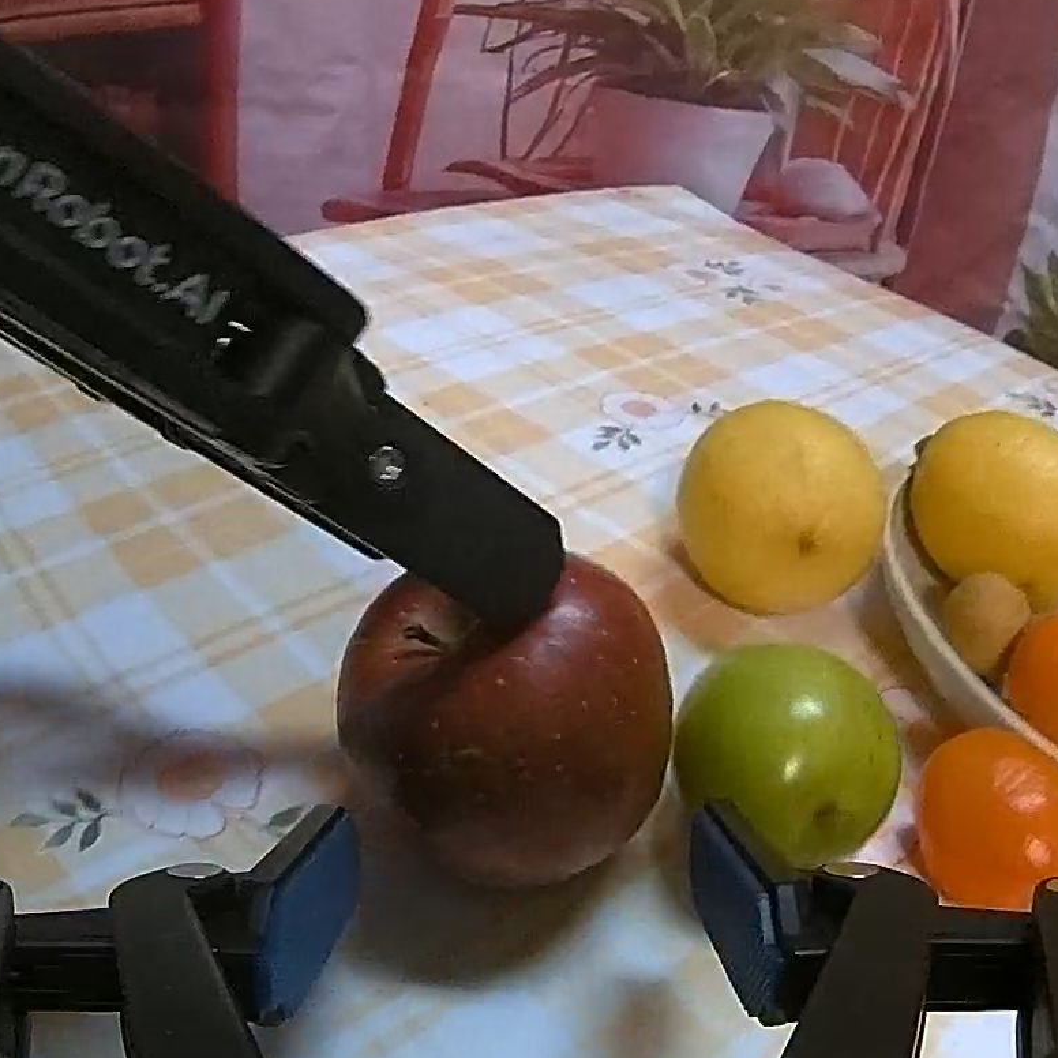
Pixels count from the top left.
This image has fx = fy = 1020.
With x set to the apple's center column, would img[:, x:] contain the green fruit at <791, 738>'s center?
yes
Pushing a blind up over this picture from the bottom, which disappears first: the lemon or the apple?
the apple
To switch this shot from landscape to portrait, suppose you rotate it a quarter turn to the left, counterclockwise. Would the apple then sit below or above the green fruit at <791, 738>?
below
If the right half of the photo were blacked out, could you still see the lemon?
no
If you stood in front of the camera looking at it, would the lemon be on your left?
yes
